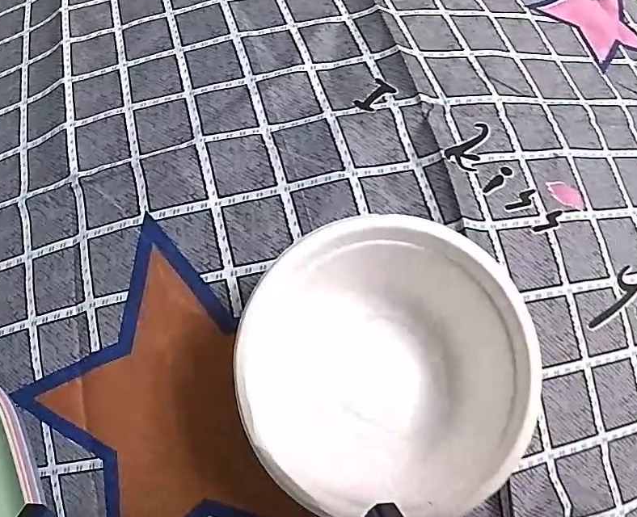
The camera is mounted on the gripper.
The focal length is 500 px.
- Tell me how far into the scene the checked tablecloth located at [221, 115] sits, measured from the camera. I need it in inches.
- 11.4 in.
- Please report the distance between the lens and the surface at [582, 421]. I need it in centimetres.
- It's roughly 23.6 cm from the lens.
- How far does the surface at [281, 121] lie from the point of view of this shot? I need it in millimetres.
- That's 290 mm.
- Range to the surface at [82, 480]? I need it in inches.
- Roughly 8.5 in from the viewpoint.
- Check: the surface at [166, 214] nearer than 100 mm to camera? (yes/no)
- No.
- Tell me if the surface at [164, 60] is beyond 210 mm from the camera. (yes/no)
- Yes.
